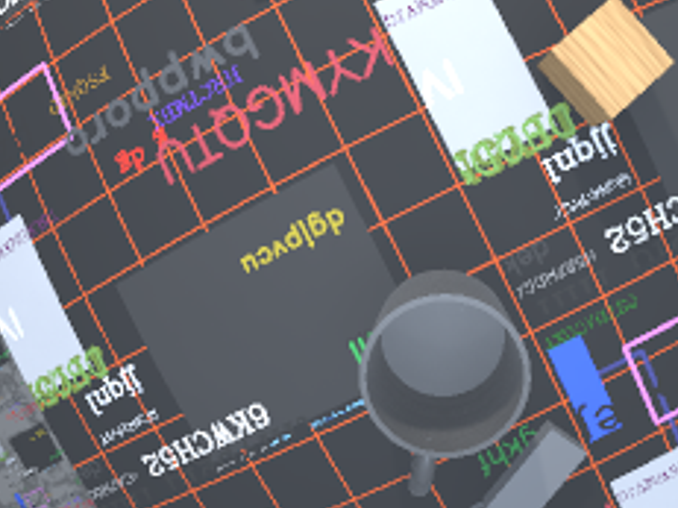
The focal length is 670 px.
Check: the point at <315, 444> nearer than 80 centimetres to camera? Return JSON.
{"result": true}
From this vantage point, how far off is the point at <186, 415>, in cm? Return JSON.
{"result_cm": 40.5}
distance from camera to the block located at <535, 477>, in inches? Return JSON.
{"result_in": 14.2}
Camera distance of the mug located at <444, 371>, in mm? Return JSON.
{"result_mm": 375}
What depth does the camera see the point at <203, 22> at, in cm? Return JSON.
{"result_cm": 38.0}
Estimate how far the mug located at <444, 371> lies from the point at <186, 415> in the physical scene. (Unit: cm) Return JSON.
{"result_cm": 16.3}
